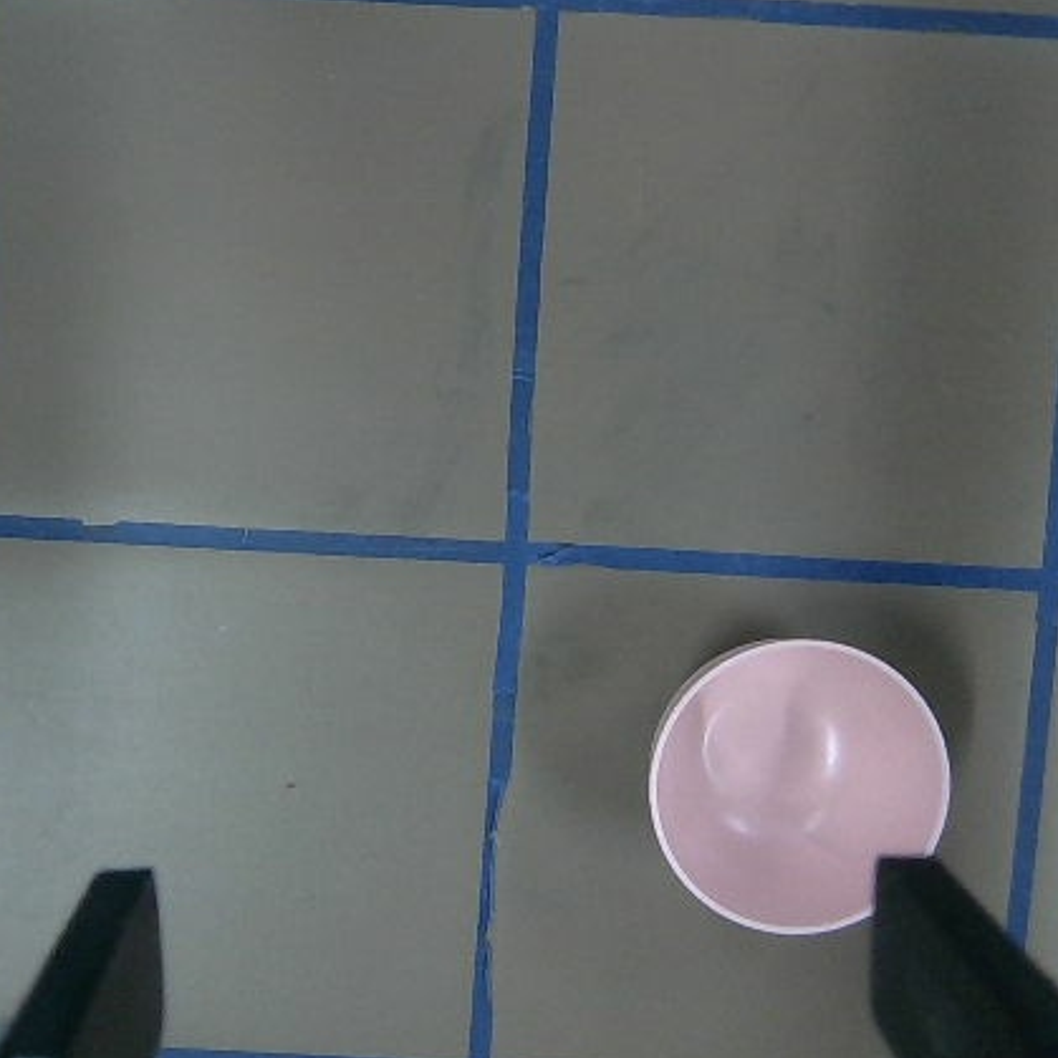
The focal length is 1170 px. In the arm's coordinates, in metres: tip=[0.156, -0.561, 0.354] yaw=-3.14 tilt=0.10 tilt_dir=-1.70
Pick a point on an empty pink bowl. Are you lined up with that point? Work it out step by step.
Empty pink bowl: at (796, 784)
Spot straight below the gripper: (447, 598)
Gap right in the picture ≈ 0.152 m
Gap up in the picture ≈ -0.085 m
Picture right, in the arm's axes = (cos(yaw), sin(yaw)) = (cos(-3.14), sin(-3.14)) = (-1.000, -0.002)
Picture up, in the arm's axes = (-sin(yaw), cos(yaw)) = (0.002, -1.000)
Move = gap right × picture right + gap up × picture up = 0.152 × (-1.000, -0.002) + (-0.085) × (0.002, -1.000) = (-0.152, 0.085) m
Goal = tip + move = (0.156, -0.561) + (-0.152, 0.085) = (0.004, -0.476) m
Length of the move = √((-0.152)² + 0.085²) = 0.174 m
Lined up (within 0.02 m)? 0.174 ≥ 0.02, so no
